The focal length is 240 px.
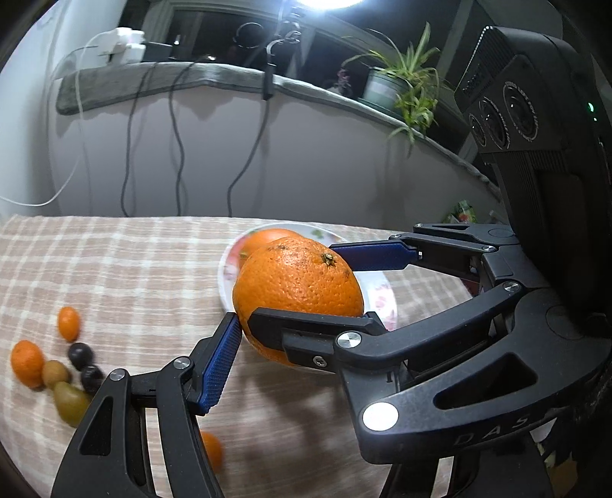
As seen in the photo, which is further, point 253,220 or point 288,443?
point 253,220

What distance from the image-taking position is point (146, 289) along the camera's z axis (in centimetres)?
18.7

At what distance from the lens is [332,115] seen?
0.41 meters

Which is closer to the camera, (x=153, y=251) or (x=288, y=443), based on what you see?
(x=288, y=443)

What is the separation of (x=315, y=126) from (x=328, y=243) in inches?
10.79

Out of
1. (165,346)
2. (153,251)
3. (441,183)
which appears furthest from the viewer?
(441,183)

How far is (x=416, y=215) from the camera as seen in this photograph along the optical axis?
0.71 meters

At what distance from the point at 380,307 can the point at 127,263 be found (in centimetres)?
27.2

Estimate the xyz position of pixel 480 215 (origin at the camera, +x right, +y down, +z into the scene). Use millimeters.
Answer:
(829, -181, 845)

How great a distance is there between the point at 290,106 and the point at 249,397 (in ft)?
1.45

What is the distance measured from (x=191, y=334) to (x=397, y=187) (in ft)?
2.02

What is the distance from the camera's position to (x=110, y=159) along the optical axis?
0.31 m

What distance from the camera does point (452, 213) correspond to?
750 millimetres

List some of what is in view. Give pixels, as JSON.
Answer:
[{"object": "potted plant", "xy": [397, 91]}]

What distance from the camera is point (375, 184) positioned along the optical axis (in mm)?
571

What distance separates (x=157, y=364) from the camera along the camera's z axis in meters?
0.14

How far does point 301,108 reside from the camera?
38.2cm

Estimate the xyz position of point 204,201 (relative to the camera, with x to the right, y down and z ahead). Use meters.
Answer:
(-0.206, -0.113, 0.462)
